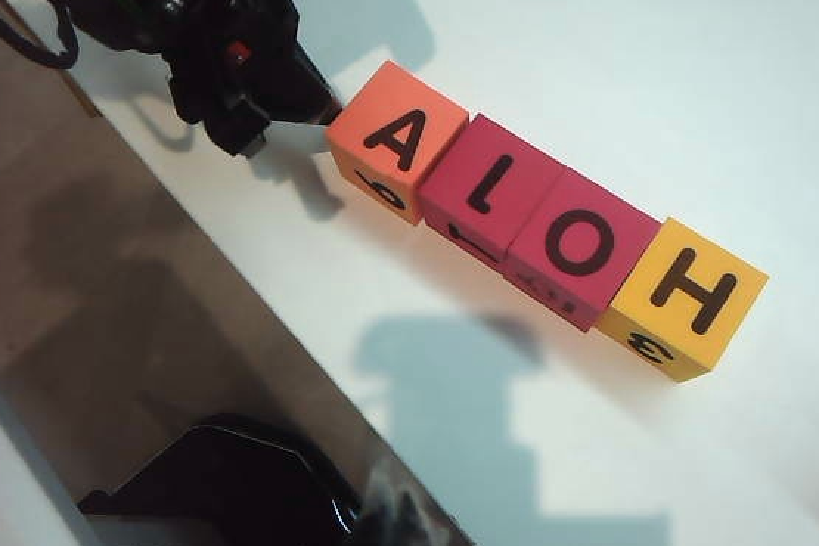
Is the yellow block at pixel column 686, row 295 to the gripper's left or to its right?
right
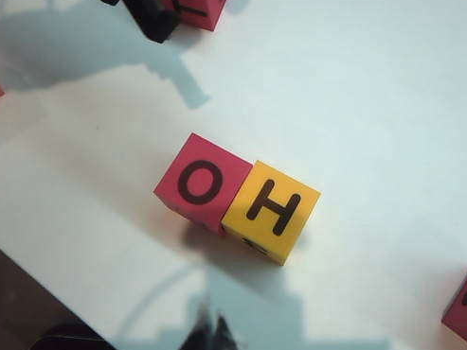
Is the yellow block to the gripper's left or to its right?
right
